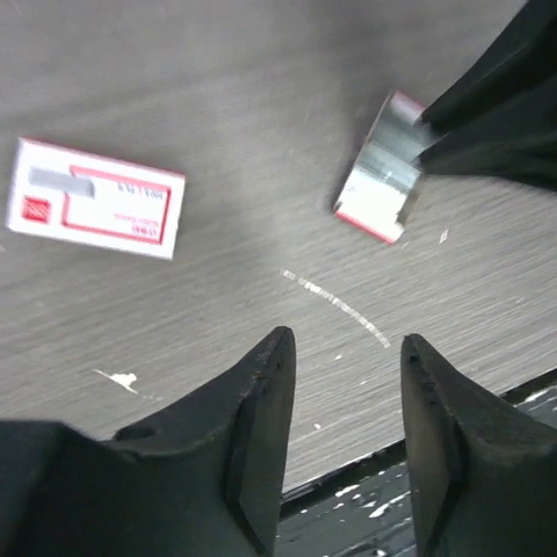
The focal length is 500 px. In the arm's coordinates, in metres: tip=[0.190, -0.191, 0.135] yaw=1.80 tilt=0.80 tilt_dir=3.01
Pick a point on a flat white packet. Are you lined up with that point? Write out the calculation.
Flat white packet: pixel (96, 212)
Where the gripper would land, going straight down: (265, 284)
Error right in the picture ≈ -0.077 m
Error up in the picture ≈ 0.038 m
Picture right, in the arm's axes = (cos(yaw), sin(yaw)) = (cos(1.80), sin(1.80)) = (-0.227, 0.974)
Picture up, in the arm's axes = (-sin(yaw), cos(yaw)) = (-0.974, -0.227)
Move = error right × picture right + error up × picture up = -0.077 × (-0.227, 0.974) + 0.038 × (-0.974, -0.227) = (-0.020, -0.084) m
Goal = tip + move = (0.190, -0.191) + (-0.020, -0.084) = (0.170, -0.275) m
Distance to move = √((-0.020)² + (-0.084)²) = 0.086 m
Lined up (within 0.02 m)? 0.086 ≥ 0.02, so no
